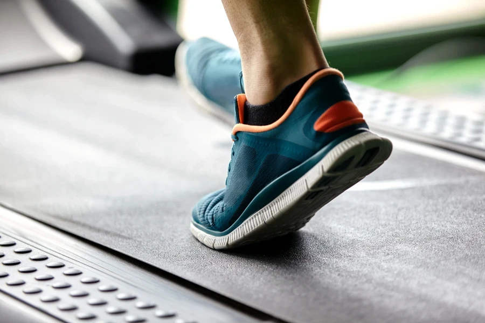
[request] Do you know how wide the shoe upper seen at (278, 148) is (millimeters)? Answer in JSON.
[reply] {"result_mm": 100}
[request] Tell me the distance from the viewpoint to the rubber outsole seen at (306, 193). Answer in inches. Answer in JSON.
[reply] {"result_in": 38.1}
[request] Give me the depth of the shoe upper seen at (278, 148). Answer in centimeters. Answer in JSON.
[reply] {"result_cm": 101.5}
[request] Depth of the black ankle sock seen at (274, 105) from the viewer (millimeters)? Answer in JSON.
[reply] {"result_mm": 1022}
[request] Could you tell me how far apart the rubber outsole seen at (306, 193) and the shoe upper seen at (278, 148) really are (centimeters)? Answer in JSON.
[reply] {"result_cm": 7.3}
